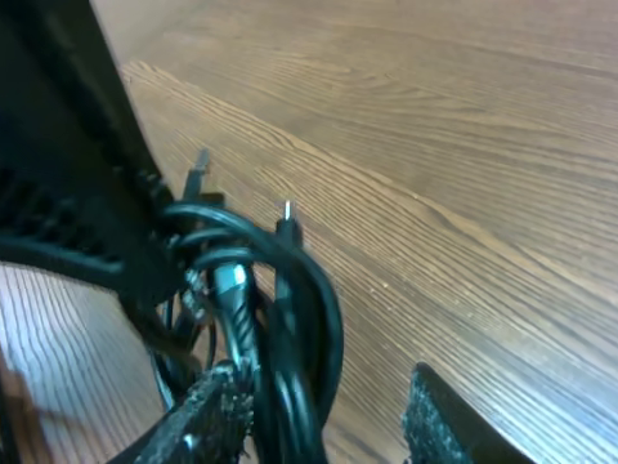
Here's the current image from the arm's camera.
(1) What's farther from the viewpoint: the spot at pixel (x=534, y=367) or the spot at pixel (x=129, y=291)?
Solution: spot at pixel (x=534, y=367)
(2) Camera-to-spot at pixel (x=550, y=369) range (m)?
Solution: 0.242
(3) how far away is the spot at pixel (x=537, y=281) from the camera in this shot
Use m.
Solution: 0.276
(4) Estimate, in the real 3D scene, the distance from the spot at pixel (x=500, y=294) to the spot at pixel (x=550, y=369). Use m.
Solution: 0.056
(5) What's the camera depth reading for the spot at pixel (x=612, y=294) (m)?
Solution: 0.254
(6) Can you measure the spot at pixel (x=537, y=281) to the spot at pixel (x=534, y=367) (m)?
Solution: 0.060
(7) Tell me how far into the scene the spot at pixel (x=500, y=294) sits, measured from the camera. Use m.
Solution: 0.280
